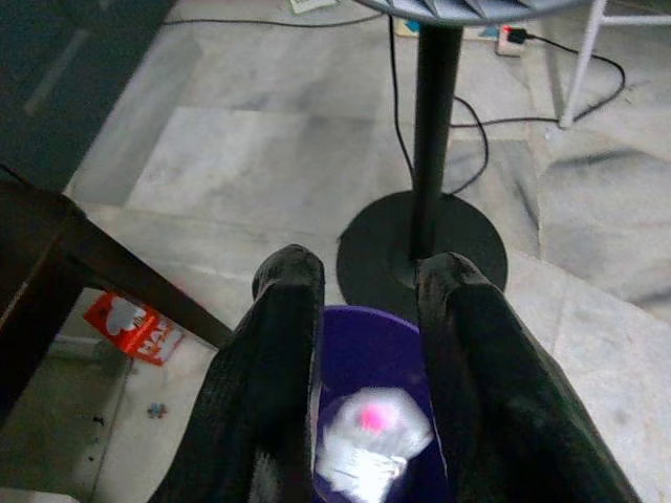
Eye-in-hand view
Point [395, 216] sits 78 cm from the camera.
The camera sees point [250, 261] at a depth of 81 cm.
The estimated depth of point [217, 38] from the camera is 108 cm.
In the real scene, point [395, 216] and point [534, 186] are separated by 26 cm, point to point.
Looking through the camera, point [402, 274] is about 73 cm away.
